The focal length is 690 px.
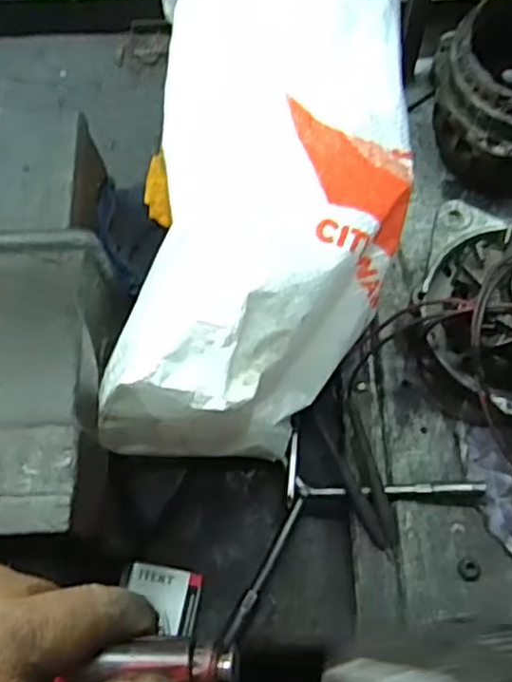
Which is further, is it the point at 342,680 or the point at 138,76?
the point at 138,76

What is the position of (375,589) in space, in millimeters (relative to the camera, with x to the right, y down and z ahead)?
(88, 181, 513)

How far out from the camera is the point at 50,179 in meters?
0.48

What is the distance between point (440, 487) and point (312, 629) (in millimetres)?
144

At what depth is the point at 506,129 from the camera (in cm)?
50.4

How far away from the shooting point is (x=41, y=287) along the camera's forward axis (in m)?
0.38

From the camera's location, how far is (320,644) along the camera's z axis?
1.714 ft

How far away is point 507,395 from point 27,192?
36.8cm

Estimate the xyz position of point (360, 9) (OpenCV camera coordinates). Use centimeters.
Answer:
(7.1, -22.5, 46.2)

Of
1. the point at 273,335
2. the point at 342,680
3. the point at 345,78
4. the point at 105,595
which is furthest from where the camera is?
the point at 345,78

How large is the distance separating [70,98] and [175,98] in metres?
0.23

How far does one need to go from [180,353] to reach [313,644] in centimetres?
29.1

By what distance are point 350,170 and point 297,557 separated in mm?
302

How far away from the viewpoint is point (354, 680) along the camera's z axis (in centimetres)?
23.6

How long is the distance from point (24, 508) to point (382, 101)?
325mm

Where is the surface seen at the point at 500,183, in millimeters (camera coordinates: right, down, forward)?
(206, -133, 576)

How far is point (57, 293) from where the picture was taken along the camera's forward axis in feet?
1.23

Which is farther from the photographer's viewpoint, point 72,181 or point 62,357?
point 72,181

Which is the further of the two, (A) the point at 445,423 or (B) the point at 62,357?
(A) the point at 445,423

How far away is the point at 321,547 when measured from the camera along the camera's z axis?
546 millimetres

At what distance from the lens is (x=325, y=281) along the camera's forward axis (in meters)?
0.39

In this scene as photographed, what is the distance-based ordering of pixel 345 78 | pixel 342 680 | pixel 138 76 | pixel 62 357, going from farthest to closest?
pixel 138 76, pixel 345 78, pixel 62 357, pixel 342 680

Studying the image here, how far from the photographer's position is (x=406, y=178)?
43.7cm
